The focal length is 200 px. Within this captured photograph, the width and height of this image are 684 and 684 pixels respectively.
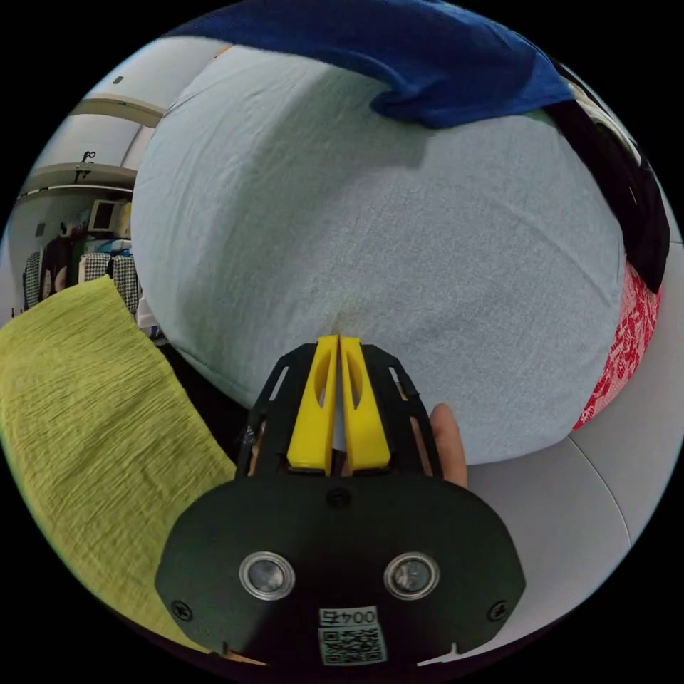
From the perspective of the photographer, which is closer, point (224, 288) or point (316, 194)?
point (316, 194)

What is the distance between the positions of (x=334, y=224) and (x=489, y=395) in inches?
8.50

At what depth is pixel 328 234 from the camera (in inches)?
6.27

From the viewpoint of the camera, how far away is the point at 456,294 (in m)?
0.14

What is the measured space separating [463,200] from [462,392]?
173 mm

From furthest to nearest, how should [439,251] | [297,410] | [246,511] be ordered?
1. [439,251]
2. [297,410]
3. [246,511]

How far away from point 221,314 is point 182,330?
94mm

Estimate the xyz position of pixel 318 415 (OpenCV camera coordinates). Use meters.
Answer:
(-0.009, 0.026, 0.074)

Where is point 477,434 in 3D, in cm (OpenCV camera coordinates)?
(14.4, 9.2, 16.9)

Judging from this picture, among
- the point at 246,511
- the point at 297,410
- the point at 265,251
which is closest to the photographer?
the point at 246,511

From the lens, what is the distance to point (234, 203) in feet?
0.56

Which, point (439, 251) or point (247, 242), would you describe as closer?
point (439, 251)

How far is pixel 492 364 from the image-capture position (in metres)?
0.15

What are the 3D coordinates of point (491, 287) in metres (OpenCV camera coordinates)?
(0.128, -0.051, 0.135)

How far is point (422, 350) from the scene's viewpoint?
164mm

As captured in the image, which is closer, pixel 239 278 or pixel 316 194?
pixel 316 194

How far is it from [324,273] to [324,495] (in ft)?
0.54

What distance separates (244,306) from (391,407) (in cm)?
18.8

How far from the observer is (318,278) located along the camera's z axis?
171mm

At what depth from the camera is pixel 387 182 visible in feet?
0.44

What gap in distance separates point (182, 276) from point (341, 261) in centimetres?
23.2

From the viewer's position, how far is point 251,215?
17.1 cm

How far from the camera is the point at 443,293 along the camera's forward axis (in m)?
0.15
